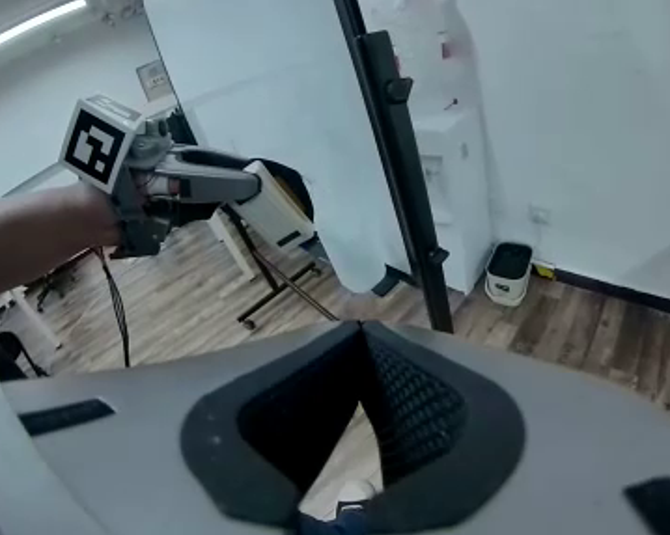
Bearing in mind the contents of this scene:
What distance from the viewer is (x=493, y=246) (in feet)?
4.396

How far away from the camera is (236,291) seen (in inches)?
81.52

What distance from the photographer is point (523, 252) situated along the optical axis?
1178 millimetres

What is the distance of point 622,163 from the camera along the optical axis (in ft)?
2.105

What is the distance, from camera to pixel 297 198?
31.4 centimetres

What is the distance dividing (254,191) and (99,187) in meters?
0.148

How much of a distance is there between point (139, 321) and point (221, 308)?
2.764ft

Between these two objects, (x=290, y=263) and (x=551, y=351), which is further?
(x=290, y=263)

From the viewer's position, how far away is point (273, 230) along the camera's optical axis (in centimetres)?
31.4

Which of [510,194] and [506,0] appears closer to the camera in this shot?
[506,0]

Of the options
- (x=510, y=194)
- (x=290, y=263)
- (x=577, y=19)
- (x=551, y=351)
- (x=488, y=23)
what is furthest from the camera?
(x=290, y=263)

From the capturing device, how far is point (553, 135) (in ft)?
2.552

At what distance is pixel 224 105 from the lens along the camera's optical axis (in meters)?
0.594

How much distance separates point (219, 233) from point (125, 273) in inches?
77.49

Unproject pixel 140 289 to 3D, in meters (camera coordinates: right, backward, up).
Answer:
(-1.866, -2.547, -0.300)

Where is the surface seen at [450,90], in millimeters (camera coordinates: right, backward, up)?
(450, -881, 667)

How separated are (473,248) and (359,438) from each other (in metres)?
0.935

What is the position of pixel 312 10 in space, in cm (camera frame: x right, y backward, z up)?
(-3.0, -21.6, 26.6)

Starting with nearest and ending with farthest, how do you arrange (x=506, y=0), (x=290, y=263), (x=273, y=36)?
(x=273, y=36)
(x=506, y=0)
(x=290, y=263)

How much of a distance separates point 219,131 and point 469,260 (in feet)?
3.806

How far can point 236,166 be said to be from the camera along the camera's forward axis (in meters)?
0.297

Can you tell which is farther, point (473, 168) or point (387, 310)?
point (387, 310)

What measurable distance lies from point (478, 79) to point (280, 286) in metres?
1.561
